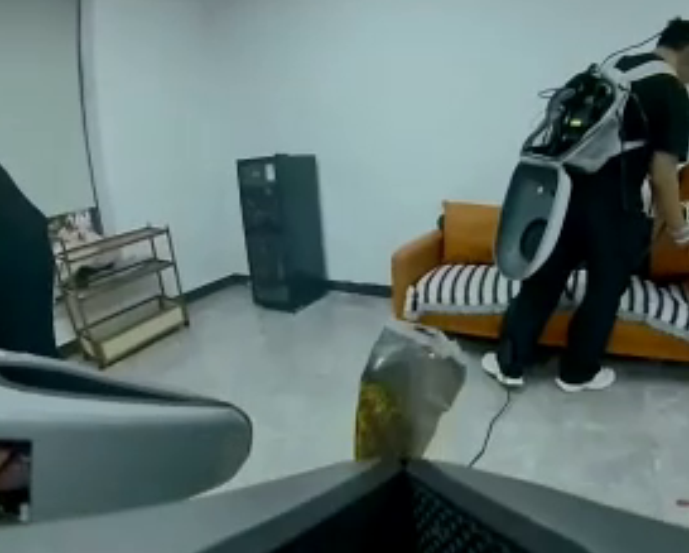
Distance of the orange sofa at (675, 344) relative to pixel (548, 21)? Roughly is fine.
1.7 m

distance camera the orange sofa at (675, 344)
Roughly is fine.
1.2 m

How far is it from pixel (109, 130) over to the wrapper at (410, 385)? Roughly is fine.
2.9 m

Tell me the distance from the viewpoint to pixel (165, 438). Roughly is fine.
0.1 m

